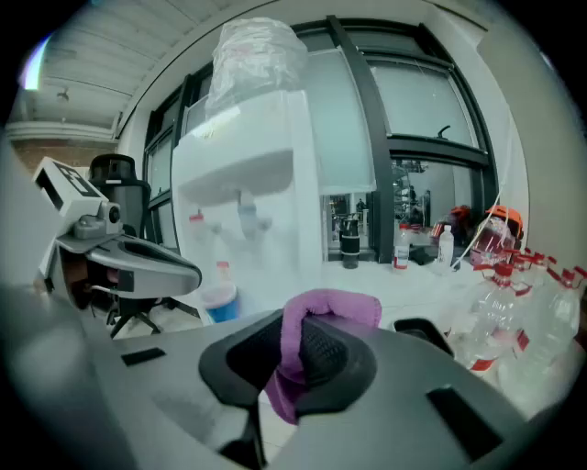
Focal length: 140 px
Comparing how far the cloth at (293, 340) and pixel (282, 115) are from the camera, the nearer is the cloth at (293, 340).
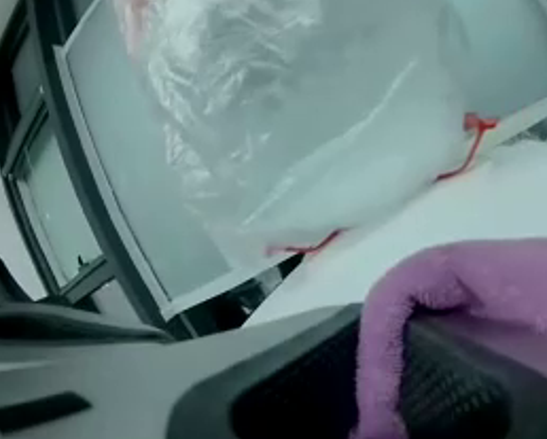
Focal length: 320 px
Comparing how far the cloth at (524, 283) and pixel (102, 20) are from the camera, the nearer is the cloth at (524, 283).
